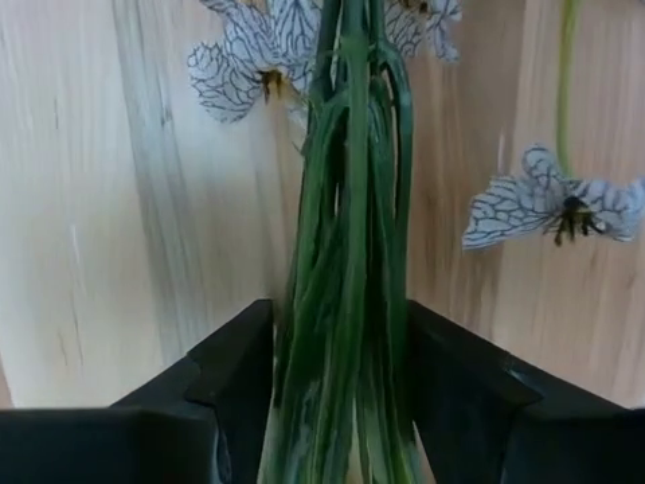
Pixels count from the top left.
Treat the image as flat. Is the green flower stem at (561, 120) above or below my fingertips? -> above
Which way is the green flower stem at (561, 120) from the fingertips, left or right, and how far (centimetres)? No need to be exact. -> right: 5 centimetres
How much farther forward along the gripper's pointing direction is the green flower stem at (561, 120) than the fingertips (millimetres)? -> 6 millimetres
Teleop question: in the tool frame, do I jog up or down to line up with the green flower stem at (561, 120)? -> up
